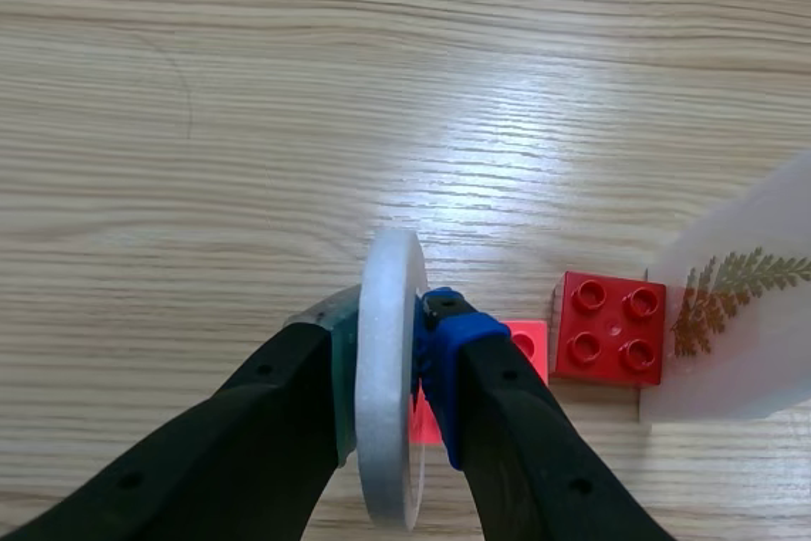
In the actual world, the fern sprig at column 737, row 288 is how far from the white disc at column 387, row 277? Answer: The real-world distance between the fern sprig and the white disc is approximately 3.3 inches.
Which is nearer to us in this shot, the red brick or the white disc? Answer: Checking the red brick against the white disc, the one with less depth is the white disc.
Measure the width of the red brick from the image. Answer: Width-wise, the red brick comes in at 1.3 inches.
how far away is the fern sprig from the camera in this shot Answer: The fern sprig appears at a camera distance of 5.1 inches.
